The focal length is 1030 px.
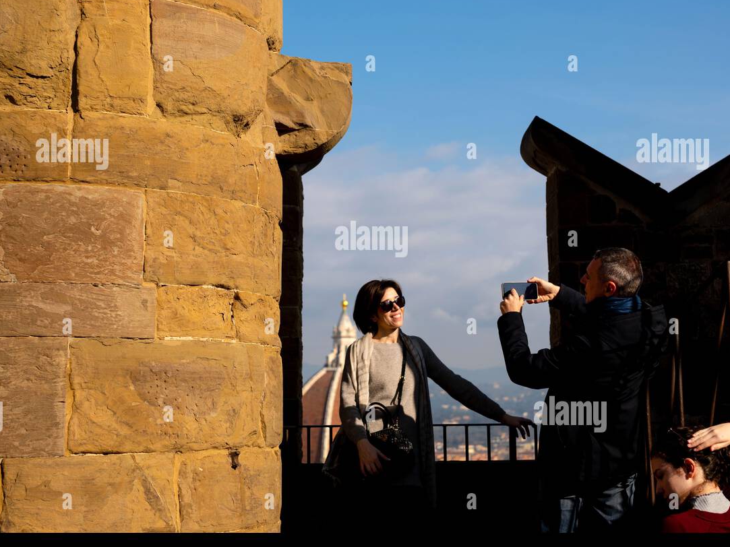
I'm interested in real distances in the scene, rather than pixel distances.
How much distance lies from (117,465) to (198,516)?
409mm

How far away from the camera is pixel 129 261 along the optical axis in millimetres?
4100

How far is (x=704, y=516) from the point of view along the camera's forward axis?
3.45 meters

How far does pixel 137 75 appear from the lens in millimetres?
4203

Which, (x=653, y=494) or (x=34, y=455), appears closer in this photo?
(x=34, y=455)

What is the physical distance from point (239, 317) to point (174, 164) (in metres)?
0.71

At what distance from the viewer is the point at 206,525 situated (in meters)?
4.16

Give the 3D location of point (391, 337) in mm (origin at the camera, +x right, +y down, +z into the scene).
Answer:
(126, 298, 4805)

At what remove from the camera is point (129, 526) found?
13.0 ft

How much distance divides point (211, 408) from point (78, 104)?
1334 mm

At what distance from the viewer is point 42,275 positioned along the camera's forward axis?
3.99 m

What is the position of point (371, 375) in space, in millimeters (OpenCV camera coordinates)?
(28, 466, 4693)

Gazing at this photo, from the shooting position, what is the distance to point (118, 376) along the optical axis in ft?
13.2

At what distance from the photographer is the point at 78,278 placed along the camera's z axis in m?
4.02

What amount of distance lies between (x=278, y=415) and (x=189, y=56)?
163 cm

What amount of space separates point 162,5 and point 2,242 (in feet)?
3.88

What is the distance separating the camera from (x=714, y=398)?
15.5 ft

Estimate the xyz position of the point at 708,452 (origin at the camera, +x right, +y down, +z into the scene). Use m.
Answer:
(1.19, 0.62, 3.55)

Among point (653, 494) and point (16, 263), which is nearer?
point (16, 263)
